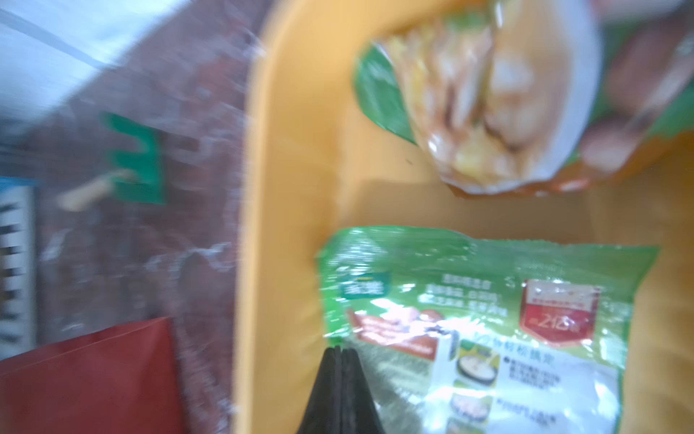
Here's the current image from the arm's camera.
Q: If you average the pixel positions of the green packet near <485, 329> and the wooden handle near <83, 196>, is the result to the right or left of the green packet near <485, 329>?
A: left
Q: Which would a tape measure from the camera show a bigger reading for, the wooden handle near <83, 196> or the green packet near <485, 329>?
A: the wooden handle
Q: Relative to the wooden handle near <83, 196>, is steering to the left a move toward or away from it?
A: toward
